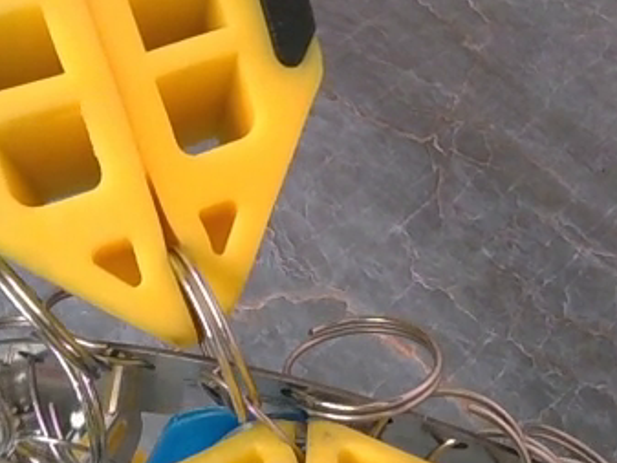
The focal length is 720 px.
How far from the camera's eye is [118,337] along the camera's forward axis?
30.5cm

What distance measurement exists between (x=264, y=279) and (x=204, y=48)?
0.231 meters

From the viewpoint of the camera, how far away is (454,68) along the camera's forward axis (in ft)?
1.201

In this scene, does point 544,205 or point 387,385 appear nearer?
point 387,385

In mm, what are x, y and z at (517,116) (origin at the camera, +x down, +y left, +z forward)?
(-56, -101, 345)

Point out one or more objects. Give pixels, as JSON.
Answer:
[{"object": "blue key", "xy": [187, 438]}]

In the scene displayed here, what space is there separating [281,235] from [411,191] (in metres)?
0.063

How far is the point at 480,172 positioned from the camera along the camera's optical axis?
0.329 m

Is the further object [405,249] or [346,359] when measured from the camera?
[405,249]

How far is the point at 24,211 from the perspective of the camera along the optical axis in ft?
0.269

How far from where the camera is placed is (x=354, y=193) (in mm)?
332

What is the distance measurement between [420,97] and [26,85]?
11.65 inches

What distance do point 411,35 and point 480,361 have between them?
187 millimetres

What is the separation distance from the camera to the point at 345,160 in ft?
1.122

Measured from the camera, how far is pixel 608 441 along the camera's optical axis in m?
0.261

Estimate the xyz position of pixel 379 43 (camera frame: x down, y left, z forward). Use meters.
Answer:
(-0.102, -0.039, 0.382)

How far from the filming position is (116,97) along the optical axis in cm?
8.2

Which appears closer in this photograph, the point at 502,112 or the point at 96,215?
the point at 96,215
